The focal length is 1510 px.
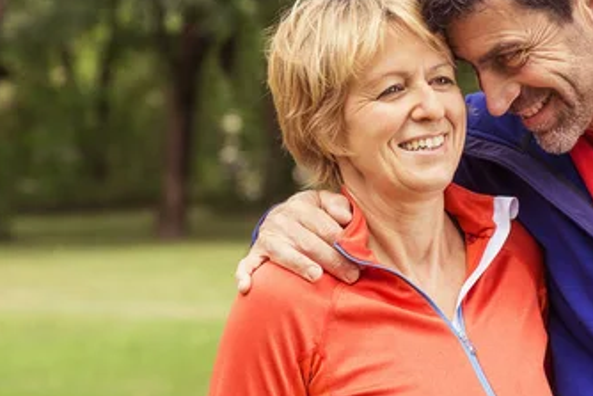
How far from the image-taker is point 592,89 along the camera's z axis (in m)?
2.96

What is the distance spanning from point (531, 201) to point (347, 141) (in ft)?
1.51

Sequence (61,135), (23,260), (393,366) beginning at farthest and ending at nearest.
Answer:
(61,135)
(23,260)
(393,366)

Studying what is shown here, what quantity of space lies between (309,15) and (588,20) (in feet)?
1.88

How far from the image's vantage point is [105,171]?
1741 inches

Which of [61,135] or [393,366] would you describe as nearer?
[393,366]

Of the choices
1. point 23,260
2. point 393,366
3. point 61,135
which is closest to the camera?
point 393,366

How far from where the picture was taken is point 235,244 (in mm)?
29049

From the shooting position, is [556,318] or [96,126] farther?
[96,126]

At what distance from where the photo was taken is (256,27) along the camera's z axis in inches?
1203

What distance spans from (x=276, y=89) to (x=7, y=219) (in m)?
29.6

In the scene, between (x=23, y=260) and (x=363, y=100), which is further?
(x=23, y=260)

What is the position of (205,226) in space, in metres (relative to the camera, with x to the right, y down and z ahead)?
(-2.18, 0.67, 35.91)

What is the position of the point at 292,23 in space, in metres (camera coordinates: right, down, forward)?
(-0.01, -0.33, 2.85)

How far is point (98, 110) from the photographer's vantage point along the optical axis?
142ft

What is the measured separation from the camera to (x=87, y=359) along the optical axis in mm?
13418

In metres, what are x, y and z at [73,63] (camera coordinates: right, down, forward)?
(-6.63, -4.01, 44.65)

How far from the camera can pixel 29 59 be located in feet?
95.8

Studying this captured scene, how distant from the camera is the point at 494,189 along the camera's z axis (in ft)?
10.5

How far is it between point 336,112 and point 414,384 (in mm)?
526

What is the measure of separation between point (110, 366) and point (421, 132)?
34.5 ft

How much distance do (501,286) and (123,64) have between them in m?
39.8

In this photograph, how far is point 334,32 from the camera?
279cm
